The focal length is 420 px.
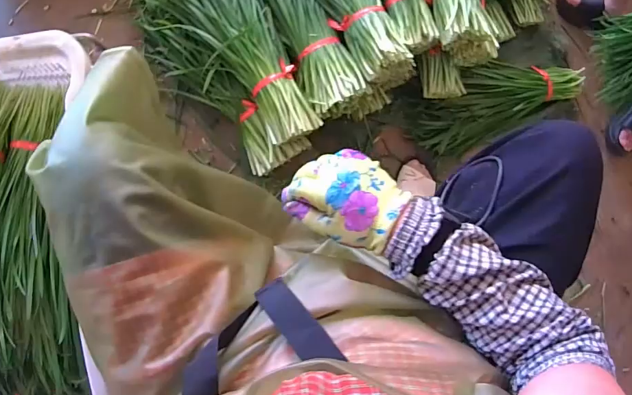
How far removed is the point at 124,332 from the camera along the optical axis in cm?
34.7

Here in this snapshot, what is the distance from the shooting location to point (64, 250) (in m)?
0.338

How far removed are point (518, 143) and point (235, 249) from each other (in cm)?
35.3

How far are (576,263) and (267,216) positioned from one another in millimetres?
446

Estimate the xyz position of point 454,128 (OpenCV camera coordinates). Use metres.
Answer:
(0.303, -0.147, 0.877)

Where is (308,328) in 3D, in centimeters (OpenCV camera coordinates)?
(-0.6, 10.9, 34.0)

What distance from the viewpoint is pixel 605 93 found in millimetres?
825

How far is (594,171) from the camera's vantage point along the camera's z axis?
0.422 m

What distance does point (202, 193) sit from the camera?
504mm

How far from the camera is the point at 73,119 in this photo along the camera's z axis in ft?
1.163

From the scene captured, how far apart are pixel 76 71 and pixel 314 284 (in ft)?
1.258

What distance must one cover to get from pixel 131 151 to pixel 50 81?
0.355m

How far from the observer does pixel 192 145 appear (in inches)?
32.74

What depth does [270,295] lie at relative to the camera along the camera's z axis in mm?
387

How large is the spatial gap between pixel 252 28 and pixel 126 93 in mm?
373

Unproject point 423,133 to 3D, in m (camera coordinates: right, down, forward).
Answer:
(0.234, -0.135, 0.889)

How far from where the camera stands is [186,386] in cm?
31.7
